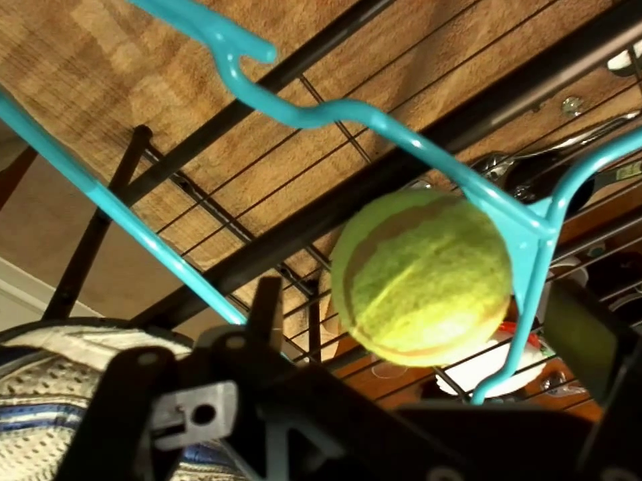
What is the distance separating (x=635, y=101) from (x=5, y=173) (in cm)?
128.5

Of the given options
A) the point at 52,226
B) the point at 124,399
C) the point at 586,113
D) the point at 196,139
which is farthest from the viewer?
the point at 52,226

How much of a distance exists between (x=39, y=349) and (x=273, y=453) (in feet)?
0.394

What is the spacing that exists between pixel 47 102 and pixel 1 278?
4.718ft

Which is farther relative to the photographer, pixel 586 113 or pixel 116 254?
pixel 116 254

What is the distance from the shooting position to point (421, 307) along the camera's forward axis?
0.153m

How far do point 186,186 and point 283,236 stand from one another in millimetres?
366

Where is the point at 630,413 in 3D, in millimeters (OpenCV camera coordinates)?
(54, 30, 85)

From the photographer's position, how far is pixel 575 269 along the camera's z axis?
2.060ft

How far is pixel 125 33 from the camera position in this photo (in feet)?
1.426

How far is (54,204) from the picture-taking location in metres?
1.524

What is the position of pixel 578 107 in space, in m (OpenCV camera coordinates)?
(0.267, -0.138, 0.512)

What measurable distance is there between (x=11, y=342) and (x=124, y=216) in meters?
0.060

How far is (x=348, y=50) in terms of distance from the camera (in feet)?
1.516

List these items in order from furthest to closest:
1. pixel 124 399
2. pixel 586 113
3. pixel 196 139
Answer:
pixel 586 113 → pixel 196 139 → pixel 124 399

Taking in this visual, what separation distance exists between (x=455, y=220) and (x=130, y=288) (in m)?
1.803

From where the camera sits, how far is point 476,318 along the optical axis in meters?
0.156

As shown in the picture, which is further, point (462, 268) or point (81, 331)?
point (81, 331)

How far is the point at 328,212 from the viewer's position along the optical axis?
0.188 m

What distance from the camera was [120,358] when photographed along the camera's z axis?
10.7 cm

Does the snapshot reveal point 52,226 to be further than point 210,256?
Yes

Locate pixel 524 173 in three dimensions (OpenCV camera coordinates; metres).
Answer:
(0.226, -0.075, 0.546)

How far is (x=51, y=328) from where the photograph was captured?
18.0 cm
